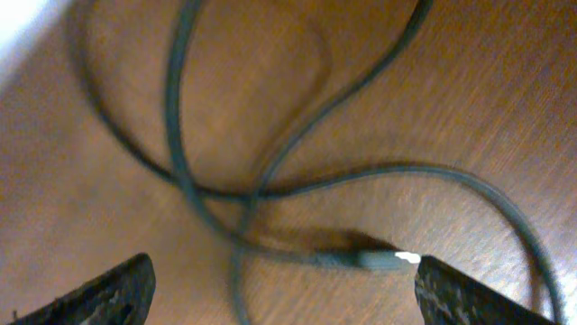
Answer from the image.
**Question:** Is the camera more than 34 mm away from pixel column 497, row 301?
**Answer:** yes

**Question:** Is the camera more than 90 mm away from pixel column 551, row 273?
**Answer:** yes

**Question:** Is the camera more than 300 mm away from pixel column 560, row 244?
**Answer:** no

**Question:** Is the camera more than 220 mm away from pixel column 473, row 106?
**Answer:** no

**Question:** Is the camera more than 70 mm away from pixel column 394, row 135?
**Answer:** yes

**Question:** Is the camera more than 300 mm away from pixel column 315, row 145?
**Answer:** no

